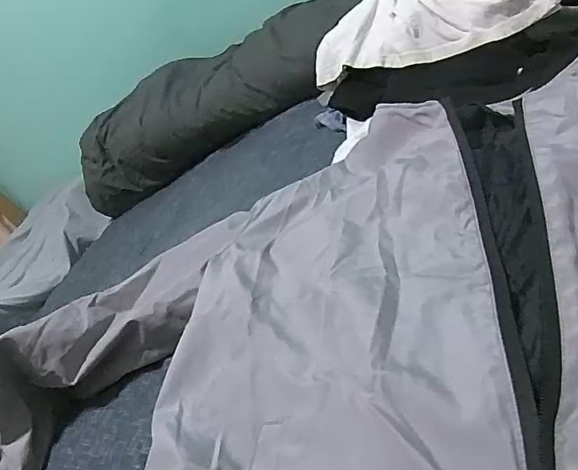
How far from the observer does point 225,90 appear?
98.6 centimetres

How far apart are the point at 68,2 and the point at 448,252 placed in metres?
1.48

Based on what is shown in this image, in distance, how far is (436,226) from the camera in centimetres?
31.9

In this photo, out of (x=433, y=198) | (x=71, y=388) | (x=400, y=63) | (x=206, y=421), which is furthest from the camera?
(x=400, y=63)

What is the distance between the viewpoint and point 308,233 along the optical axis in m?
0.38

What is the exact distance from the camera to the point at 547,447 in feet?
0.49

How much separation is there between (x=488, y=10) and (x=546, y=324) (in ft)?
1.49

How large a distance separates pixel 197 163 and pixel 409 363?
3.047 feet

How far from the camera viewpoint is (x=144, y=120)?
1.08 meters

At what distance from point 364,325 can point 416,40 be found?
16.45 inches

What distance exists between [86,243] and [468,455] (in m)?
1.20

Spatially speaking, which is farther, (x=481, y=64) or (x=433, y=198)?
(x=481, y=64)

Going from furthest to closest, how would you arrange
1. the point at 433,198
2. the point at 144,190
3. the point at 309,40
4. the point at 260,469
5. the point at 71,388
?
the point at 144,190 > the point at 309,40 > the point at 71,388 > the point at 433,198 > the point at 260,469

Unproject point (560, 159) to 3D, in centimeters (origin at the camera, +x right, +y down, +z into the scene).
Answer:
(15.7, -5.3, 25.9)

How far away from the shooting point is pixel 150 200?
1.13 metres

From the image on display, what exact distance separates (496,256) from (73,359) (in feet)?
1.17

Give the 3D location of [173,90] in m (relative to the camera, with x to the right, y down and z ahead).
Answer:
(-0.262, -0.344, 1.087)

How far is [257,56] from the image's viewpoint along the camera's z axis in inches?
38.11

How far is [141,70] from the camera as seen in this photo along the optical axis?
1.38 m

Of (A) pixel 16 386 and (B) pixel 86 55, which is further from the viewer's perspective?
(B) pixel 86 55

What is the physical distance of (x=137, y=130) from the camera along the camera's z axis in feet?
3.57

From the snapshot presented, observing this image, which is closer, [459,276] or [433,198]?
[459,276]

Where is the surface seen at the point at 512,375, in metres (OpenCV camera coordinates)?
(0.093, 0.054, 0.184)
